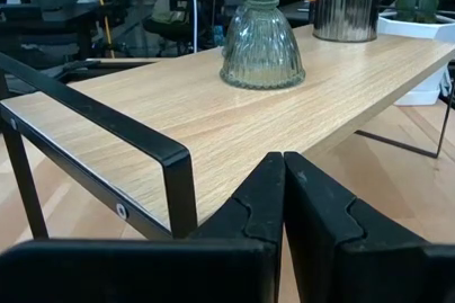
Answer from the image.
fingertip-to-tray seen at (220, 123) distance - 10.1 cm
